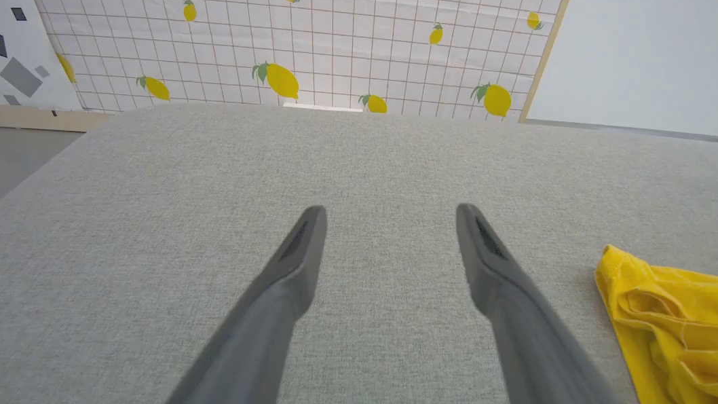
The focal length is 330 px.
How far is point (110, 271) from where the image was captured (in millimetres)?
212

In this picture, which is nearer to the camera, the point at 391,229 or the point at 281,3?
the point at 391,229

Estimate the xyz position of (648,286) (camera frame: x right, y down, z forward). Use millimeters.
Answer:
(166, 49, 177)

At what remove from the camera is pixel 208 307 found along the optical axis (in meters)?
0.194

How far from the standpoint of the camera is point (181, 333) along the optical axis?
182 mm

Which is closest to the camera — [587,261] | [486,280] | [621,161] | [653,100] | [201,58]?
[486,280]

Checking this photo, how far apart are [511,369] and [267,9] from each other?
89.5 centimetres

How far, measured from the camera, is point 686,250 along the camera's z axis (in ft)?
0.765

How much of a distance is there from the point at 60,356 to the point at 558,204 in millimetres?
344

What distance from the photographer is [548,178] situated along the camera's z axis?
29.9 centimetres

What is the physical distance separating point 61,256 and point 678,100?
5.232ft

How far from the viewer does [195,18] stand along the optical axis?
0.793m

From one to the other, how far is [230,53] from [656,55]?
127.7 cm

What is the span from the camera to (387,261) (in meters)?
0.219

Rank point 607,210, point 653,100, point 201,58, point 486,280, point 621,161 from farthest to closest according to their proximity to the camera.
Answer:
point 653,100, point 201,58, point 621,161, point 607,210, point 486,280

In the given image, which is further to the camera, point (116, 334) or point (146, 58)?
point (146, 58)

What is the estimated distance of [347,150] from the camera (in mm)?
325

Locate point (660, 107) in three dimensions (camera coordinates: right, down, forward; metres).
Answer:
(1.058, -0.331, 1.061)

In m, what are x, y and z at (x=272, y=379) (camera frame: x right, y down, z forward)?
(-0.018, 0.037, 0.070)

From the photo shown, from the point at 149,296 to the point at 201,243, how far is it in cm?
4.4

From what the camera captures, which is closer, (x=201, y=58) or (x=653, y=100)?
(x=201, y=58)

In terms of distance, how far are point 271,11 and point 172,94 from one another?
37.5 centimetres

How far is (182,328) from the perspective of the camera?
184 mm
